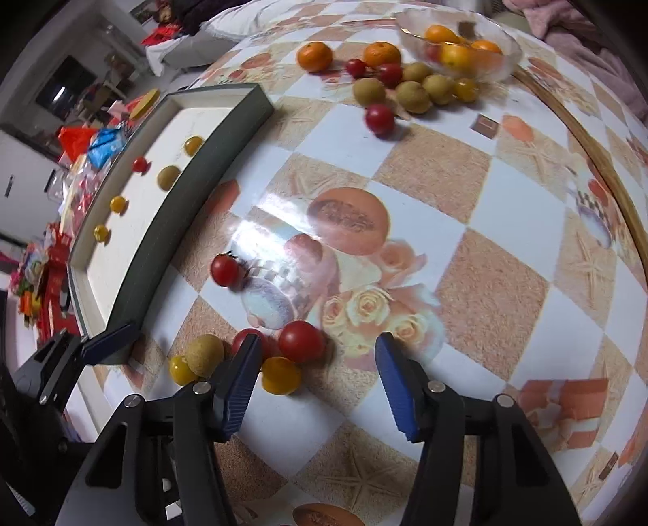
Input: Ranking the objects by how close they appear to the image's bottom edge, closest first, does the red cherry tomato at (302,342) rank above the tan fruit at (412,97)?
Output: Yes
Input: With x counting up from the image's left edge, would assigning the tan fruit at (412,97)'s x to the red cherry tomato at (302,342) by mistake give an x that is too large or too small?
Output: Too large
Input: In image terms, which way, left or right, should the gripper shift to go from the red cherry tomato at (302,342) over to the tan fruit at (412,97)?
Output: Right
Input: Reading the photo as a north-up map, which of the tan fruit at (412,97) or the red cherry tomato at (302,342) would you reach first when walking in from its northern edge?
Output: The tan fruit
